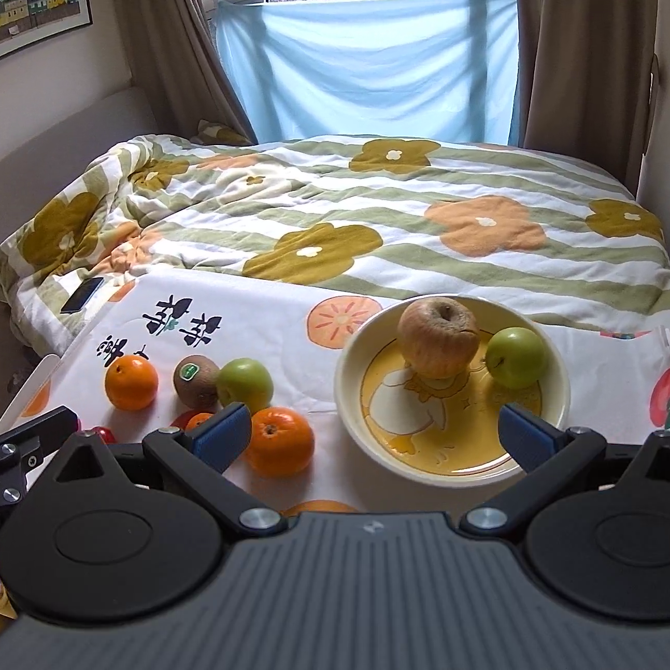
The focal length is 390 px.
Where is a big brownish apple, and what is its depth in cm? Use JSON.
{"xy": [438, 339], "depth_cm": 30.5}
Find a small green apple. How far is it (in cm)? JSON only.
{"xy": [515, 356], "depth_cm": 30.6}
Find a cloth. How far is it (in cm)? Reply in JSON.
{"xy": [263, 318], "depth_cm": 43.5}
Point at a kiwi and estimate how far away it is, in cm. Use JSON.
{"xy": [196, 380], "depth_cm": 32.8}
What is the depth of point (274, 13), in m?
1.24
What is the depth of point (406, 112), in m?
1.46
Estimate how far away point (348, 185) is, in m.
1.08
